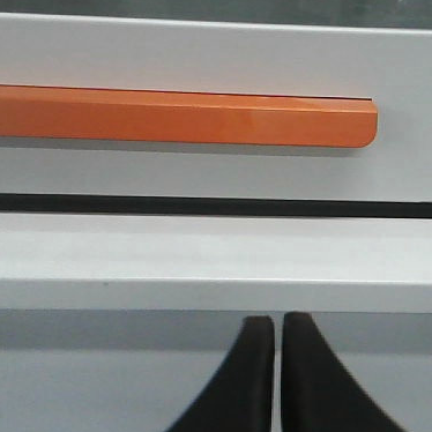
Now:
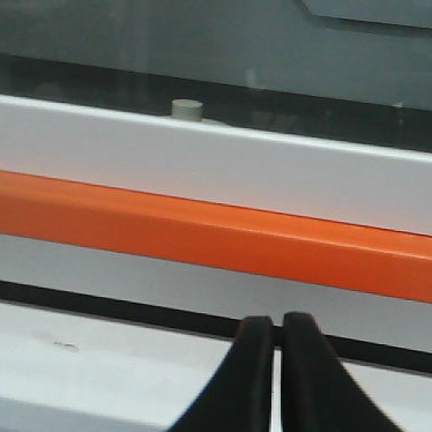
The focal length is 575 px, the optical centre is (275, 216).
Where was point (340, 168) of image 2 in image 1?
[200, 43]
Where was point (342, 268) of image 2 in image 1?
[212, 126]
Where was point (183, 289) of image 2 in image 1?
[80, 171]
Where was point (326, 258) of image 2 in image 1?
[197, 119]
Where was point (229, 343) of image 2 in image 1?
[127, 211]
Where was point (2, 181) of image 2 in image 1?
out of view
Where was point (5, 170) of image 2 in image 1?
out of view
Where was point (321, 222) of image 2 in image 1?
[191, 93]
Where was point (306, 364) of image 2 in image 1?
on the gripper
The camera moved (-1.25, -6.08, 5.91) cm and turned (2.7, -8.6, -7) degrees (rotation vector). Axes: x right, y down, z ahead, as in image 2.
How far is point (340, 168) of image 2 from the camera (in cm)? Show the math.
Match in image 1: (200, 43)
Lens distortion: small
Corrected for the turn = (200, 43) rotated by (-2.7, 8.6, 7) degrees = (307, 71)
Disparity in y = 71 − 168 = -97 px
Pixels from centre = 71 − 216 = -145 px
Depth = (focal length × move down − pixels from centre × move ahead) ÷ disparity = (575 × (-6.08) − (-145) × 5.91) ÷ (-97) = (-3496 − (-856.95)) ÷ (-97) = -2639.05 ÷ (-97) = 27.2 cm
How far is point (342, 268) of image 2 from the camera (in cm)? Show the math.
Match in image 1: (212, 126)
Lens distortion: small
Corrected for the turn = (212, 126) rotated by (-2.7, 8.6, 7) degrees = (308, 152)
Disparity in y = 152 − 268 = -116 px
Pixels from centre = 152 − 216 = -64 px
Depth = (focal length × move down − pixels from centre × move ahead) ÷ disparity = (575 × (-6.08) − (-64) × 5.91) ÷ (-116) = (-3496 − (-378.24)) ÷ (-116) = -3117.76 ÷ (-116) = 26.9 cm
